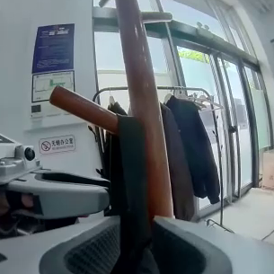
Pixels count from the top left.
depth of the peg located at column 86, row 109: 10.9 cm
depth of the spot at pixel column 86, row 84: 89.3 cm
depth of the spot at pixel column 90, row 87: 90.0 cm
depth of the spot at pixel column 135, row 89: 13.7 cm
depth of the spot at pixel column 22, row 186: 10.5 cm
depth of the spot at pixel column 101, row 104: 93.8 cm
camera range to the spot at pixel column 231, row 109: 178.1 cm
